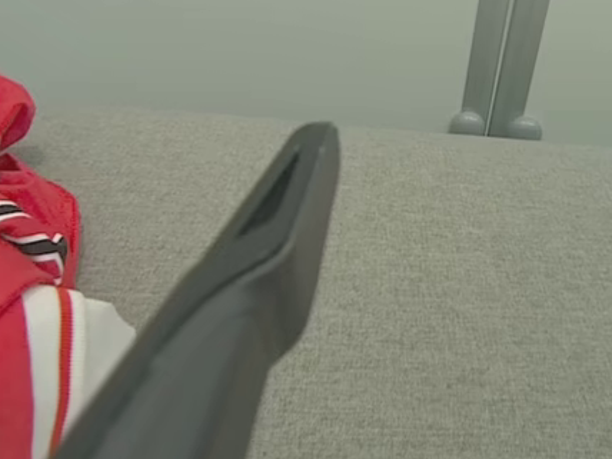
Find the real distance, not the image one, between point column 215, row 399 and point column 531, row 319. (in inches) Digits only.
9.8

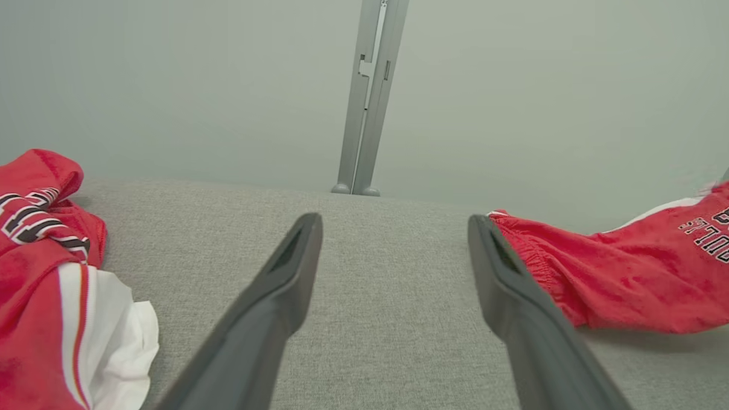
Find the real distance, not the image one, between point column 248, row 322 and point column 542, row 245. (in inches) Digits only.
12.3

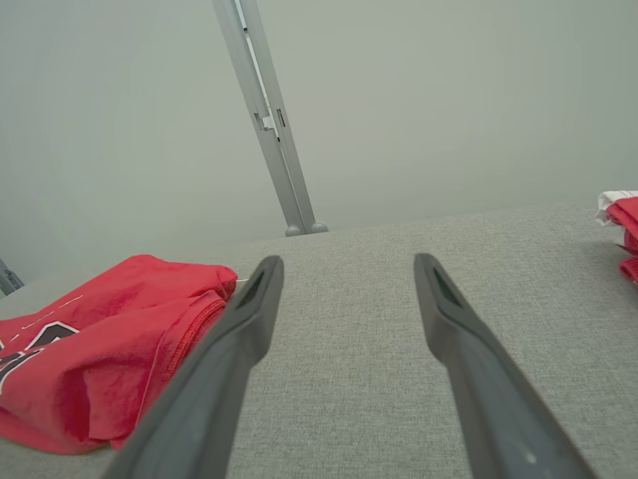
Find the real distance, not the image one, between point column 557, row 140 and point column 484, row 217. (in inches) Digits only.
13.9

